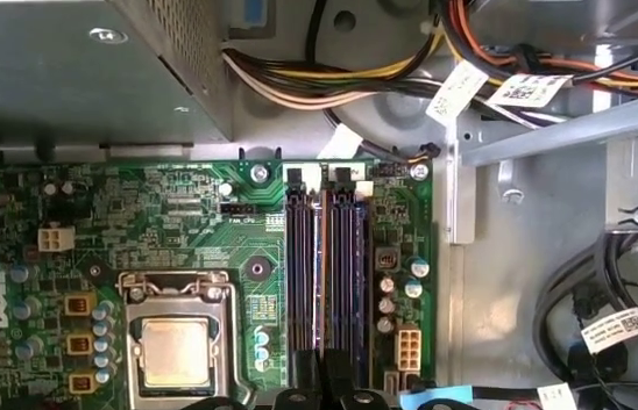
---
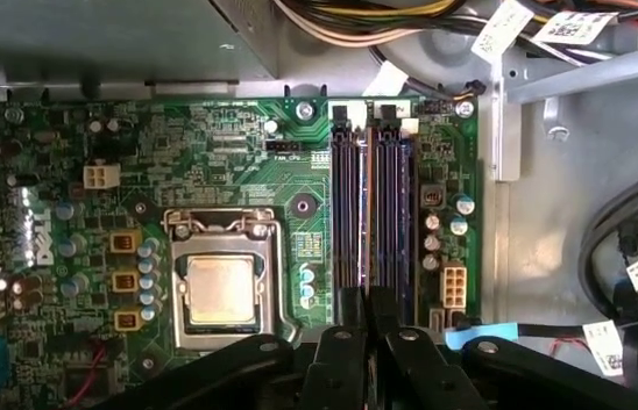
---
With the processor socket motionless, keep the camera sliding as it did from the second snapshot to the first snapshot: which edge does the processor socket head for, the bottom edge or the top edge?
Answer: The bottom edge.
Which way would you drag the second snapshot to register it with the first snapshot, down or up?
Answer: Down.
